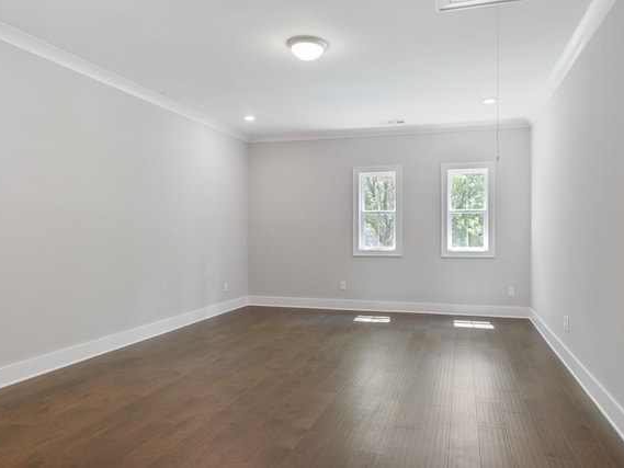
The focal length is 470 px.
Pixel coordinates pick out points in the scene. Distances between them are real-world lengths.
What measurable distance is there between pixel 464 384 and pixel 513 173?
3779 millimetres

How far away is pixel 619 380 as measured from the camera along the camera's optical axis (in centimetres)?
272

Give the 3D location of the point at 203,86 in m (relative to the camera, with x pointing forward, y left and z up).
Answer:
(4.91, 1.12, 1.52)

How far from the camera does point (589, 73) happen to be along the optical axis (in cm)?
333

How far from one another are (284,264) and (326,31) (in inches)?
172

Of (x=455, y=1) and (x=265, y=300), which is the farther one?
(x=265, y=300)

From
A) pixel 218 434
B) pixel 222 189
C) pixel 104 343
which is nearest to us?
pixel 218 434

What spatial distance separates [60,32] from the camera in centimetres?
361

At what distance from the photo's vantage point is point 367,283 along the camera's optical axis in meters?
7.03

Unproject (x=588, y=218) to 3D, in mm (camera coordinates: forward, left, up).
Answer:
(3350, -1964, 109)

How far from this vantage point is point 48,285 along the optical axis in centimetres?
393

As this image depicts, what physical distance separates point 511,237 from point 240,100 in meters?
3.97

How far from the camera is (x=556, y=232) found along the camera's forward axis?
4502mm

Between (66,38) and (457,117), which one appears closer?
(66,38)

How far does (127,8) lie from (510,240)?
5.31 metres

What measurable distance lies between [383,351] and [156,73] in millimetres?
3426

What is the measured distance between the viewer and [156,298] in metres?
5.28

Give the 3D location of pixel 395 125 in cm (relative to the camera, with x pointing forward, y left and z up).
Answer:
(668, -118, 153)

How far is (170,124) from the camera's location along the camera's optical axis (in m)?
5.54

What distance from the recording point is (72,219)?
4168 mm

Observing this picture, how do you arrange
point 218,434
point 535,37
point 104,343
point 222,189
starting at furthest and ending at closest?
point 222,189, point 104,343, point 535,37, point 218,434

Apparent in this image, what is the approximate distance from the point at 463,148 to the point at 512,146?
2.10ft
